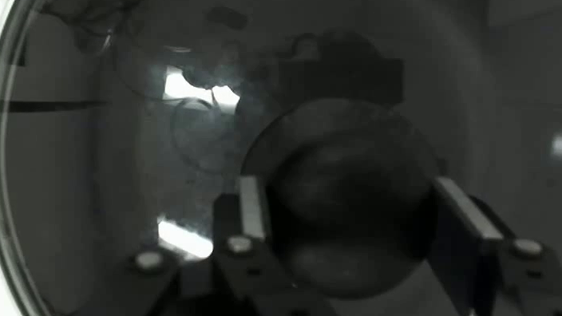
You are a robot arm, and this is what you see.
1. What's the range from the camera to pixel (339, 179), in metres? Digits only.
0.159
2. How far away from the viewer does pixel (342, 189) sit, in metres? Digits only.
0.159
3. Compare the black knob @ (350, 231) with pixel (148, 269): which one is closer to the camera?
pixel (148, 269)
4. What's the spatial distance between pixel (432, 172) and the black knob @ (350, 231), in metres? Digits only.
0.028
5. What distance separates pixel (287, 205) from the camera, in metres? Digits only.
0.160
6. How far into the scene is pixel (260, 185), counting from the camera, in metres? Digits only.
0.159
